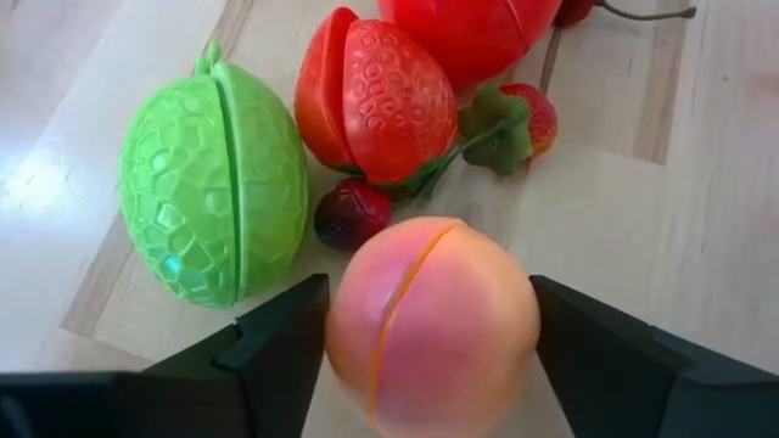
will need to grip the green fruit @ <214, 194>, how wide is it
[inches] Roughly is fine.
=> 2 in
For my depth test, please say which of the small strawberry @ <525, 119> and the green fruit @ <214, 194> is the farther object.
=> The small strawberry
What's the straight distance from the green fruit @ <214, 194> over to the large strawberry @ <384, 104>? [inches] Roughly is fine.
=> 2 in
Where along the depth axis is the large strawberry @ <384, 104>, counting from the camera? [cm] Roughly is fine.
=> 10 cm
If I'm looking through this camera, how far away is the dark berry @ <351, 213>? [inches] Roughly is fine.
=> 4 in
